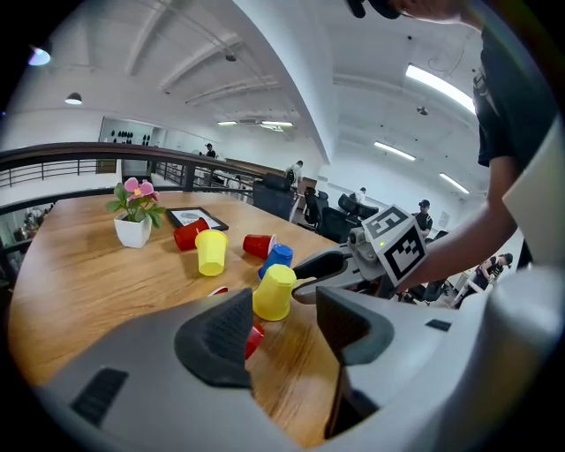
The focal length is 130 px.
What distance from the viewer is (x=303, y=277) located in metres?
0.238

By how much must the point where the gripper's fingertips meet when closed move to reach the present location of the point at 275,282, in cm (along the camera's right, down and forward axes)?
(-1.6, 2.5, 6.1)

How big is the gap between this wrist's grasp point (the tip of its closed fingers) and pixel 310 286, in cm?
7.5

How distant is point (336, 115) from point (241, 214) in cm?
391.7

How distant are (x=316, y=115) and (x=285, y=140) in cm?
309.0

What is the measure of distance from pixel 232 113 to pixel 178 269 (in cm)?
617.4

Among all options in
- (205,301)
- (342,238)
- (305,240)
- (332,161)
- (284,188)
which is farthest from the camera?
(332,161)

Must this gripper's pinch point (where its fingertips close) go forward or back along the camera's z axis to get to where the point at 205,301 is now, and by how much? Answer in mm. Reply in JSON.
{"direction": "back", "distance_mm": 43}

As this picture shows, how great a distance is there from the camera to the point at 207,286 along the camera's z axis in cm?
21.4

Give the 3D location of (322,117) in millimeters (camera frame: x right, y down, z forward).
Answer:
(794, -2100, 2130)

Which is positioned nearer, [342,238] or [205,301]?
[205,301]

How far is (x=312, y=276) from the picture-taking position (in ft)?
0.782

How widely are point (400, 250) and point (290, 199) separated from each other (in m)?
1.460

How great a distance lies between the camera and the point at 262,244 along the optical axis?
0.328 metres

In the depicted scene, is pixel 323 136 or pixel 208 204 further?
pixel 323 136

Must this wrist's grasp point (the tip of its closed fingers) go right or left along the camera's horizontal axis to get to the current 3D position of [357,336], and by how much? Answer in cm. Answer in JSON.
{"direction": "right", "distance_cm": 2.7}

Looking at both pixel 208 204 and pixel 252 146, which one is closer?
pixel 208 204

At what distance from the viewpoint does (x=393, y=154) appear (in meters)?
3.422

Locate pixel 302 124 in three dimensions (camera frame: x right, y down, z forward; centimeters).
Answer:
(69.5, -342.5, 389.3)

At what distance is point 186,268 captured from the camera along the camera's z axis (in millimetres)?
230

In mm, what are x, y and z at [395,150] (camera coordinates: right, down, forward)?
(3013, -1981, 2611)

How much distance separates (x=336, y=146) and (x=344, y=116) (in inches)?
48.18

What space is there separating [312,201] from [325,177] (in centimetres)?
247.7

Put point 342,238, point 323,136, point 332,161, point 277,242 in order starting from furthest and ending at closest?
point 332,161 > point 323,136 > point 342,238 > point 277,242

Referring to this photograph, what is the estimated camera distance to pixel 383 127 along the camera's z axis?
2606 mm

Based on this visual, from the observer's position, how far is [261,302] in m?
0.184

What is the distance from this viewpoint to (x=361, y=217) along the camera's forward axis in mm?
956
